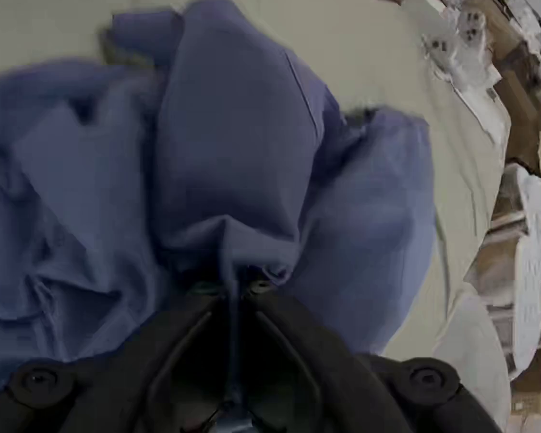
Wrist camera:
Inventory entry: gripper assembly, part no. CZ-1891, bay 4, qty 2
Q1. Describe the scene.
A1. A black gripper reaches toward a crumpled blue-purple cloth lying on a pale, yellowish surface. Beyond the surface's edge on the right is a clutter of brown and white items, including some clear plastic. The picture is somewhat blurry.

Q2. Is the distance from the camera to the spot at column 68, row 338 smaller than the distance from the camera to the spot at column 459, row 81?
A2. Yes.

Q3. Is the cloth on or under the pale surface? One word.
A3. On

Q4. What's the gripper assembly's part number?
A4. CZ-1891

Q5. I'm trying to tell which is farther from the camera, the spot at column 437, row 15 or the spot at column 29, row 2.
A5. The spot at column 437, row 15 is further.

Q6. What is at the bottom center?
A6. It is a black robotic gripper.

